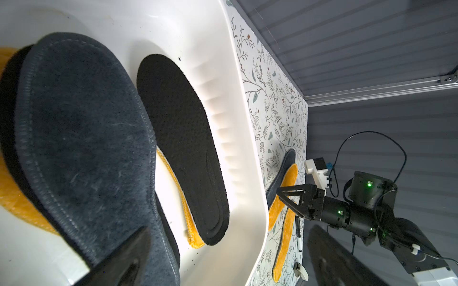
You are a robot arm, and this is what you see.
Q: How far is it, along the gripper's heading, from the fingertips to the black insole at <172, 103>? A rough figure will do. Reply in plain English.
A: Only counting the approach direction, the black insole at <172, 103> is forward of the fingertip plane by 12 centimetres.
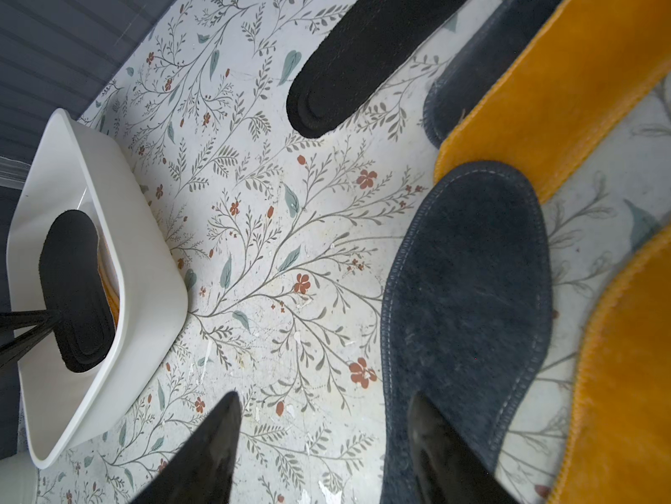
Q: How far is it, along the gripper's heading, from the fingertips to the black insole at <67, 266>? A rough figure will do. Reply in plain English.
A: Only counting the approach direction, the black insole at <67, 266> is forward of the fingertip plane by 25 centimetres.
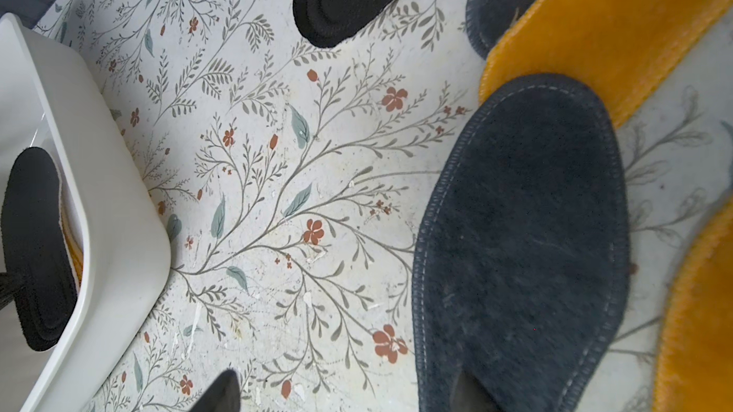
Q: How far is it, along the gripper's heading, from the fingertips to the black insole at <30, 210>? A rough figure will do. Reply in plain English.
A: Only counting the approach direction, the black insole at <30, 210> is forward of the fingertip plane by 26 centimetres.
